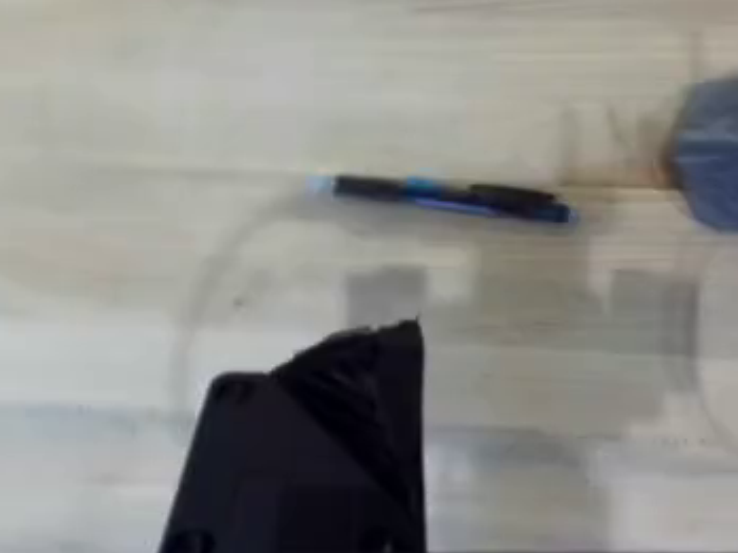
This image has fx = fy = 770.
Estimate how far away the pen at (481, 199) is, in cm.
42.2
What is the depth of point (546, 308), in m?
0.429
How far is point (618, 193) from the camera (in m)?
0.426
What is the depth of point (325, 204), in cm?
42.9
